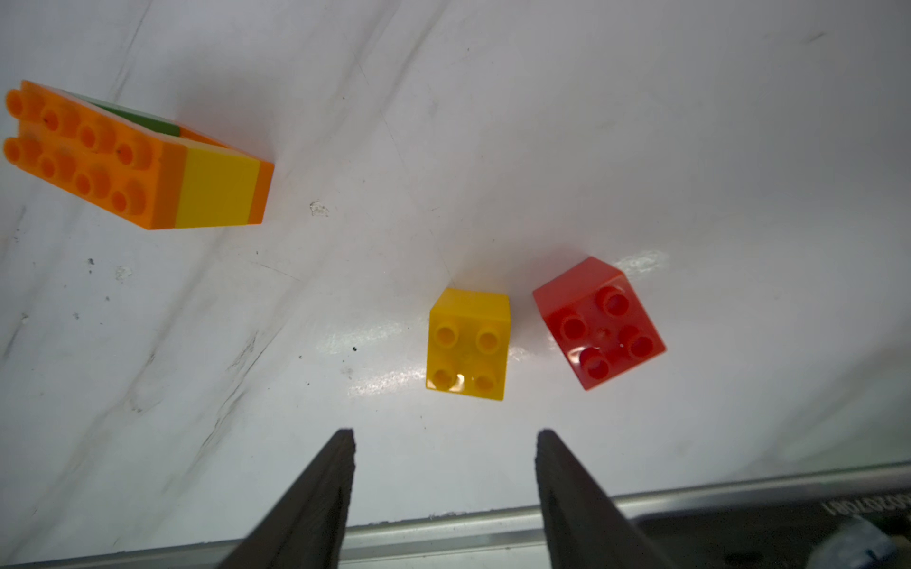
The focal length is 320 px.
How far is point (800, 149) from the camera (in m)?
0.130
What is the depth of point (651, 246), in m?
0.145
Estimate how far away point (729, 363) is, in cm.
14.7
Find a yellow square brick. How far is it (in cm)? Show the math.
Location: (468, 345)
Endpoints: (428, 340), (508, 347)
Size in pixels = √((508 - 428)² + (347 - 340)²) = 80 px
Actual size ≈ 3.1 cm
Distance = focal length · actual size / size in pixels = 320 · 3.1 / 80 = 12.4 cm
